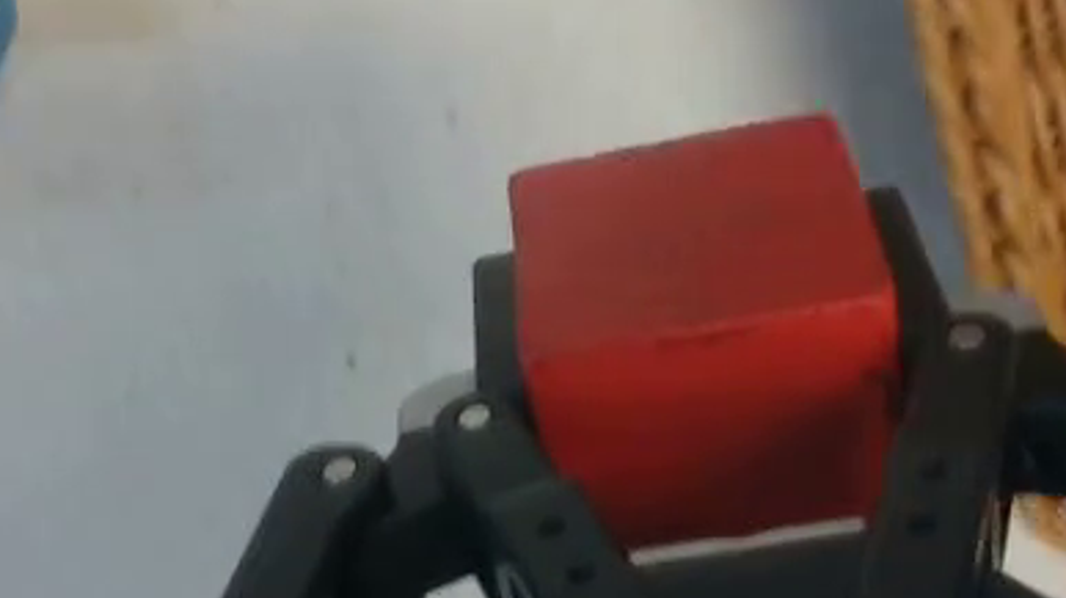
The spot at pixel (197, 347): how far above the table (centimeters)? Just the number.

0.0

